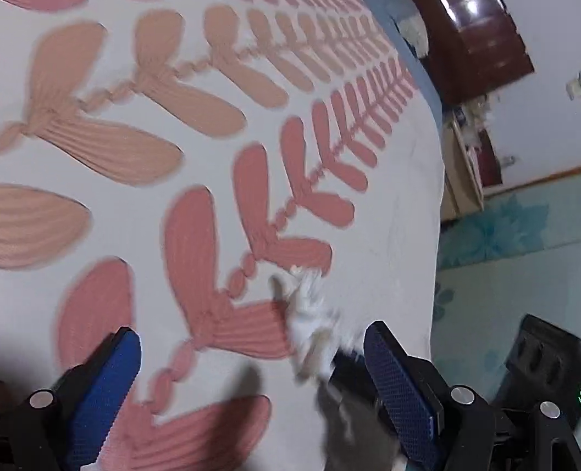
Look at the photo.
[INFO] z offset the point at (x=324, y=160) from the bedspread located at (x=31, y=276): 20.2 cm
[INFO] the tissue located at (x=308, y=326) depth from viewpoint: 18.2 cm
[INFO] lens-to-point at (x=322, y=46) distance: 39.1 cm
